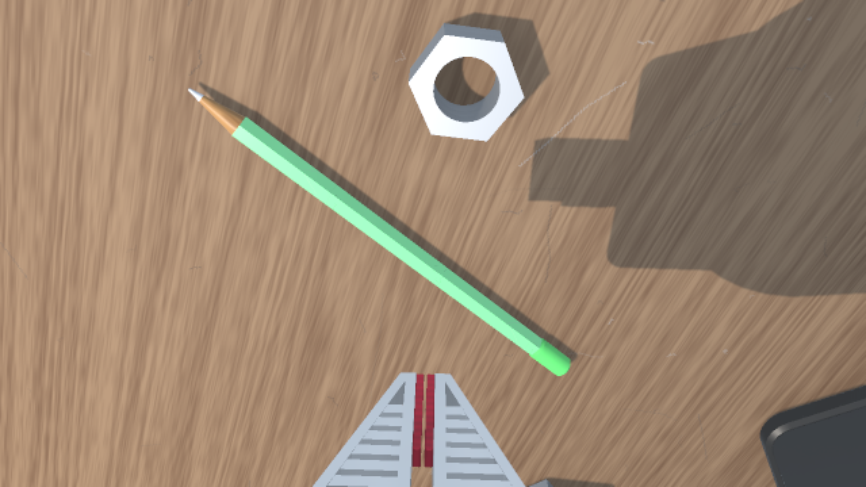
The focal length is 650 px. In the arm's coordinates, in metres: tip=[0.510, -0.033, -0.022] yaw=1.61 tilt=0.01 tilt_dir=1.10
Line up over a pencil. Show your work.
Pencil: at (383, 233)
Where the gripper would land: (428, 220)
Gap right in the image ≈ -0.013 m
Gap up in the image ≈ -0.001 m
Image right, in the arm's axes = (cos(yaw), sin(yaw)) = (cos(1.61), sin(1.61)) = (-0.039, 0.999)
Image up, in the arm's axes = (-sin(yaw), cos(yaw)) = (-0.999, -0.039)
Move = gap right × image right + gap up × image up = -0.013 × (-0.039, 0.999) + (-0.001) × (-0.999, -0.039) = (0.002, -0.013) m
Target = tip + move = (0.510, -0.033) + (0.002, -0.013) = (0.512, -0.046) m
Distance to move = √(0.002² + (-0.013)²) = 0.013 m
Lined up before the move (within 0.02 m)? 0.013 < 0.02, so yes
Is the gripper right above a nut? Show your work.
Nut: at (478, 112)
Where the gripper would land: (428, 220)
Gap right in the image ≈ 0.011 m
Gap up in the image ≈ 0.038 m
Image right, in the arm's axes = (cos(yaw), sin(yaw)) = (cos(1.61), sin(1.61)) = (-0.039, 0.999)
Image up, in the arm's axes = (-sin(yaw), cos(yaw)) = (-0.999, -0.039)
Move = gap right × image right + gap up × image up = 0.011 × (-0.039, 0.999) + 0.038 × (-0.999, -0.039) = (-0.038, 0.010) m
Target = tip + move = (0.510, -0.033) + (-0.038, 0.010) = (0.472, -0.023) m
Distance to move = √((-0.038)² + 0.010²) = 0.039 m
Lined up (within 0.02 m)? 0.039 ≥ 0.02, so no
